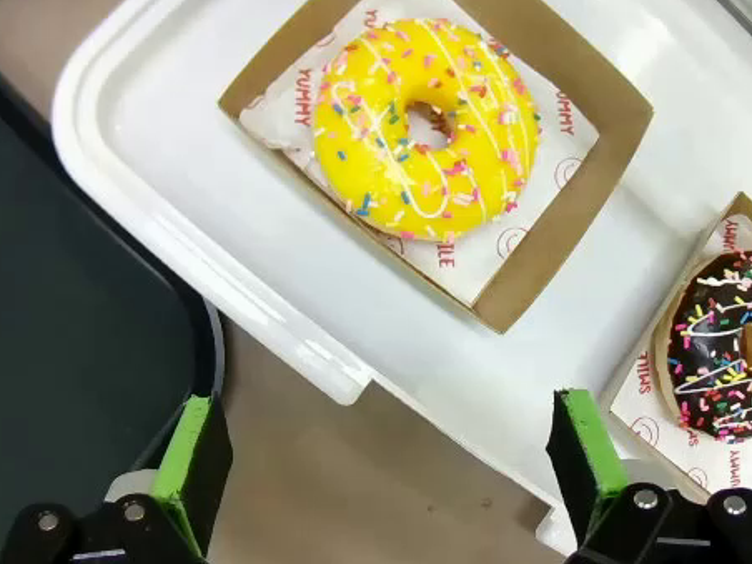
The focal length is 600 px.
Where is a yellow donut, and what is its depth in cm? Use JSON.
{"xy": [418, 192], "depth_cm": 22.5}
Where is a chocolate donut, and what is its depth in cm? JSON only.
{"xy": [744, 300], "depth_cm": 24.8}
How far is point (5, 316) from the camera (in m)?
0.213
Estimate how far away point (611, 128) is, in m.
0.271
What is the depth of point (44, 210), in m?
0.225
